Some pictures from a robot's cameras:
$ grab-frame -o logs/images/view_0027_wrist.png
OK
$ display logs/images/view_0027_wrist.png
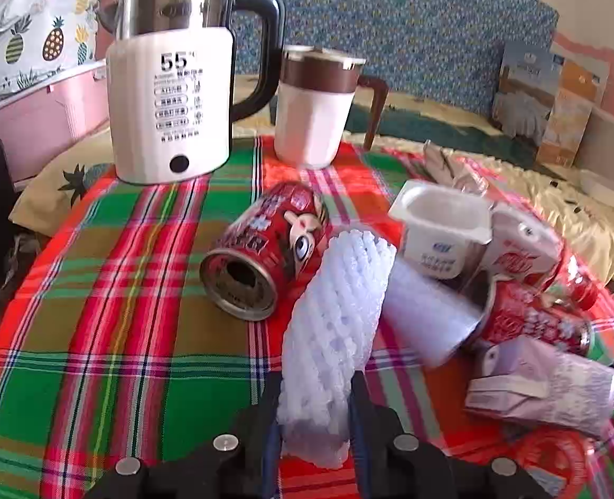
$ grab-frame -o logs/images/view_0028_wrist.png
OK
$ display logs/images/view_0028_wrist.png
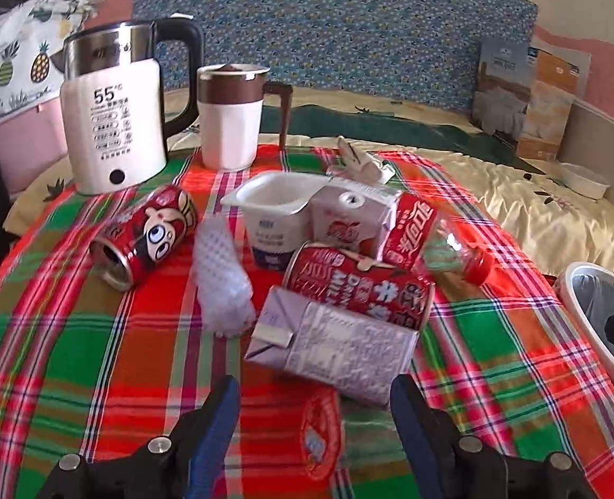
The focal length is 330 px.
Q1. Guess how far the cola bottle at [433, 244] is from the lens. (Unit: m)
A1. 0.235

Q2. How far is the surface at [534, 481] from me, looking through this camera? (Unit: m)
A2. 0.051

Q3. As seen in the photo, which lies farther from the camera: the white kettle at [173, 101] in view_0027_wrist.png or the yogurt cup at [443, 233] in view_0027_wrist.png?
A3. white kettle

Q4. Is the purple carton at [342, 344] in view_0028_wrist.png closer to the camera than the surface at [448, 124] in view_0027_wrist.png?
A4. yes

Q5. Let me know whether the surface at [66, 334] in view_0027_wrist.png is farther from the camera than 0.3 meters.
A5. no

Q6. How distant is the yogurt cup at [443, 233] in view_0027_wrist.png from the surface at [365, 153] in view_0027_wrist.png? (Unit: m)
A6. 0.281

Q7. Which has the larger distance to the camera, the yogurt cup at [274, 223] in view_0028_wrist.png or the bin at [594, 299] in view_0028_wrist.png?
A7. bin

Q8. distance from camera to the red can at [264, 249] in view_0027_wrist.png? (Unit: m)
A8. 0.162

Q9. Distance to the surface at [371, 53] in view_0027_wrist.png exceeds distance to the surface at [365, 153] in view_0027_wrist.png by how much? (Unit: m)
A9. 0.828

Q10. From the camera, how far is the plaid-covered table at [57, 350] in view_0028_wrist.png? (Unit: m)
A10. 0.168

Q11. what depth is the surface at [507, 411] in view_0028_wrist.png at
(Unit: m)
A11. 0.159

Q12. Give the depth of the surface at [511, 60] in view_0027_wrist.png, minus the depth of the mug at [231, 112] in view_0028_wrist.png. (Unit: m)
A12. 0.756

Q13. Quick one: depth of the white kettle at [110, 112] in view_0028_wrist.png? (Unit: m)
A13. 0.307

